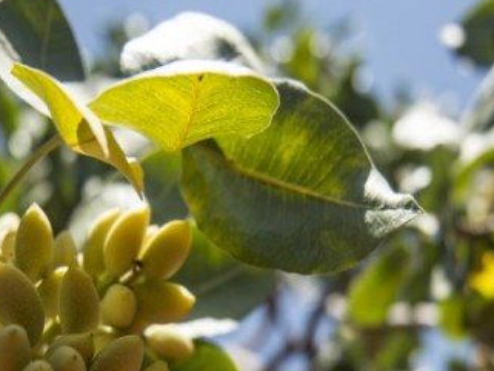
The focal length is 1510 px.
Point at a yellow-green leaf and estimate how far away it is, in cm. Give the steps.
Pixel: (190, 102)
Edge pixels: (90, 105), (279, 100)
Size in pixels = sqrt((279 - 90)^2 + (105 - 100)^2) = 189 px
Real size: about 4.2 cm
Depth = focal length * real size / size in pixels = 1510 * 4.2 / 189 = 33.6 cm
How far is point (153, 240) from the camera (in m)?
0.38
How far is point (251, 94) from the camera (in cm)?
33.3
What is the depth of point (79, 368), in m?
0.34
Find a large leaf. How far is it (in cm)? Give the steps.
Pixel: (293, 190)
Edge pixels: (182, 174), (419, 208)
Size in pixels = sqrt((419 - 182)^2 + (208 - 174)^2) = 239 px
Real size: about 5.8 cm
Depth = focal length * real size / size in pixels = 1510 * 5.8 / 239 = 36.6 cm
